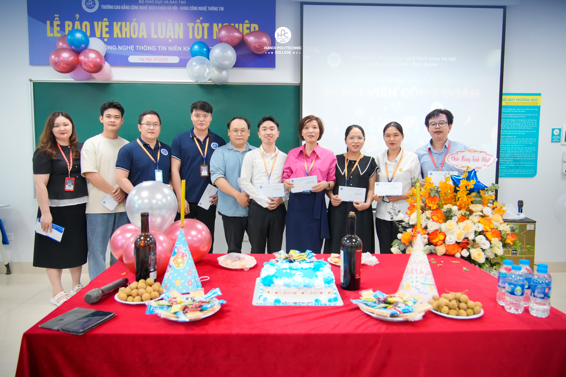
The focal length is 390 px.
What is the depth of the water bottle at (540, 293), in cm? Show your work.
Endpoints: (542, 263), (539, 317)
Real size ~ 18.1 cm
Size in the image = sqrt((542 - 539)**2 + (317 - 263)**2) = 54 px
Depth = focal length * real size / size in the image = 390 * 18.1 / 54 = 130.7 cm
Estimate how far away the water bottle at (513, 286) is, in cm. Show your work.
Endpoints: (517, 264), (514, 313)
Real size ~ 16.9 cm
Size in the image = sqrt((517 - 514)**2 + (313 - 264)**2) = 49 px
Depth = focal length * real size / size in the image = 390 * 16.9 / 49 = 134.5 cm
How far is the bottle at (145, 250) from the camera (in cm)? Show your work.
Endpoints: (144, 211), (145, 279)
Real size ~ 28.0 cm
Size in the image = sqrt((145 - 144)**2 + (279 - 211)**2) = 68 px
Depth = focal length * real size / size in the image = 390 * 28.0 / 68 = 160.6 cm
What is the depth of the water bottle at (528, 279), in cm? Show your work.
Endpoints: (524, 259), (529, 305)
Real size ~ 17.4 cm
Size in the image = sqrt((529 - 524)**2 + (305 - 259)**2) = 46 px
Depth = focal length * real size / size in the image = 390 * 17.4 / 46 = 147.5 cm
